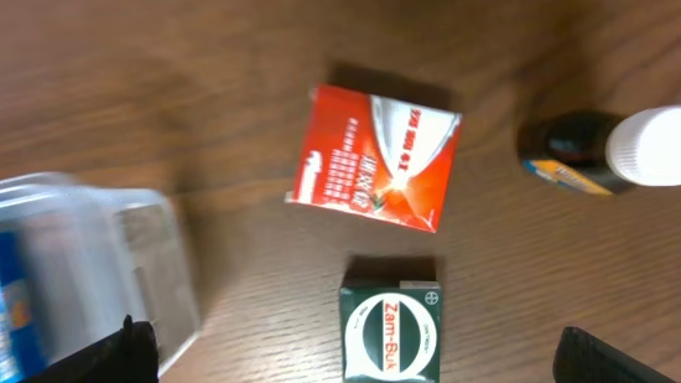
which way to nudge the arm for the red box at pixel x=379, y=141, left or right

Right

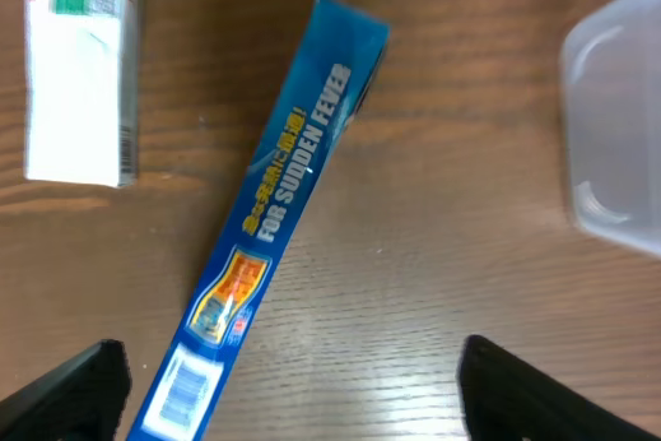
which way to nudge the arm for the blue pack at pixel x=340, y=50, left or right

Right

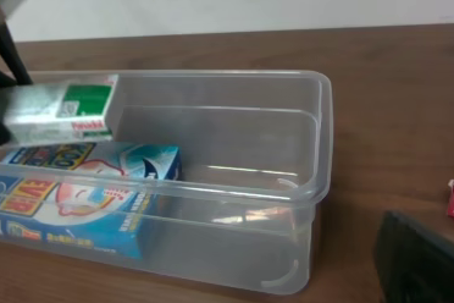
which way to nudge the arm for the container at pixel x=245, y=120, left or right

Right

